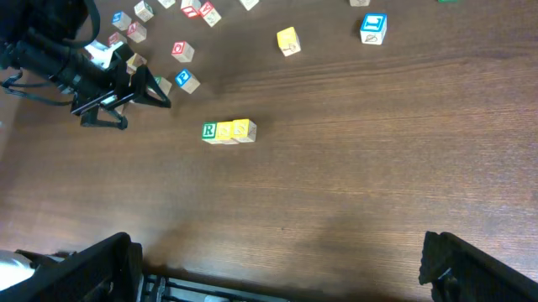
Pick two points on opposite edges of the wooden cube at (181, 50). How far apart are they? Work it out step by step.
True span ≈ 4.0 cm
Endpoints: (173, 48), (192, 54)
Span in the image = √((192 - 173)² + (54 - 48)²) = 20 px
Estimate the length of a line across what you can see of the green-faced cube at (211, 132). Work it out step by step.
True span ≈ 3.7 cm
Endpoints: (211, 122), (211, 143)
Span in the image = 143 - 122 = 21 px
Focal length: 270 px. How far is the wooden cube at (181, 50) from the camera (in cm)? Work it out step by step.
Depth = focal length × true span / span in the image = 270 × 4.0 / 20 = 54.0 cm
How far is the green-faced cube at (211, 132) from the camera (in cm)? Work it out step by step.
Depth = focal length × true span / span in the image = 270 × 3.7 / 21 = 47.6 cm
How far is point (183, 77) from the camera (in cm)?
53.7
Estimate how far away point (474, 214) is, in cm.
32.1
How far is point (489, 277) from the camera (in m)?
0.065
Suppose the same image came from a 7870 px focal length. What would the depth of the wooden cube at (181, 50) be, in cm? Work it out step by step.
Depth = focal length × true span / span in the image = 7870 × 4.0 / 20 = 1574.0 cm
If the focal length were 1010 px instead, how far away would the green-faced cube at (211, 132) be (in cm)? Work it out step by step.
Depth = focal length × true span / span in the image = 1010 × 3.7 / 21 = 178.0 cm
